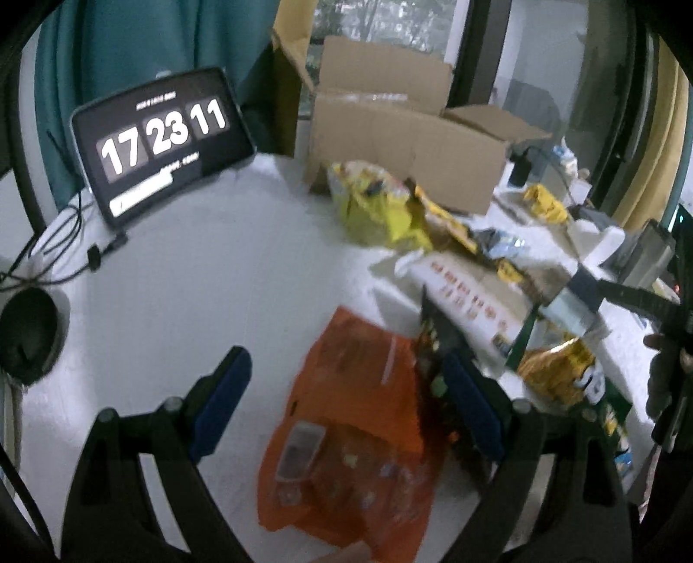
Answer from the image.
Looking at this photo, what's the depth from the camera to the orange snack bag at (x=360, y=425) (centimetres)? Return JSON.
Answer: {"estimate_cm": 12.0}
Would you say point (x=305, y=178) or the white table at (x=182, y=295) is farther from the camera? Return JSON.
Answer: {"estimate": "point (x=305, y=178)"}
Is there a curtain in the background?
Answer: Yes, there are curtains in the background.
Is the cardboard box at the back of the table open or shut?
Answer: The cardboard box is open, with its flaps up.
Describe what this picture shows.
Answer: A robot gripper reaches over a white table holding an orange bag and other colourful packets, with a cardboard box and a screen showing the time behind them.
